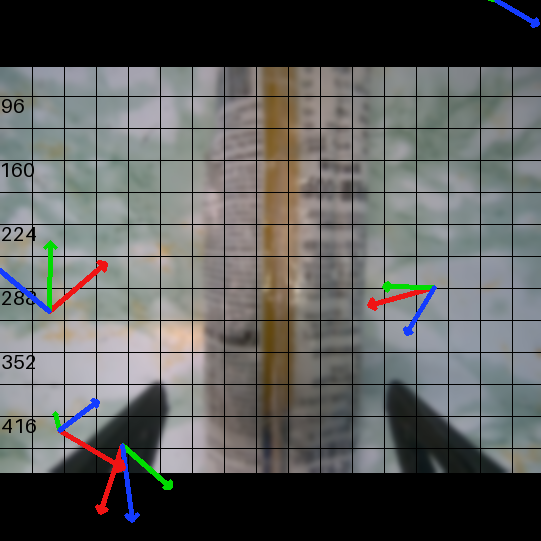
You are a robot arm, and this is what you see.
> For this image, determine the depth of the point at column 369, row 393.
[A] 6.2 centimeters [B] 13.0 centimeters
B
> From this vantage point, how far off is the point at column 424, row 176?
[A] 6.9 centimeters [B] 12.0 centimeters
B
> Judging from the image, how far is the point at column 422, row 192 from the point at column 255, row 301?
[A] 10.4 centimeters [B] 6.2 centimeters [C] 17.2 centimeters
A
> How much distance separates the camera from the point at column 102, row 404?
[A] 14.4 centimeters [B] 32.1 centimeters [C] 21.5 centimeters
A
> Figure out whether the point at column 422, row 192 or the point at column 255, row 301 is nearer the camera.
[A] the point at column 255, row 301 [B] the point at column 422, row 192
A
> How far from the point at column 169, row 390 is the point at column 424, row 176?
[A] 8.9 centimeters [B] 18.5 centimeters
B
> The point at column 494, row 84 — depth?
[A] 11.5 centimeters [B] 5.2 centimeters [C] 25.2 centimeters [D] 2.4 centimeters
A
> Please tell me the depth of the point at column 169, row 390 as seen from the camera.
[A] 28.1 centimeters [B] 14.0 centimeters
B
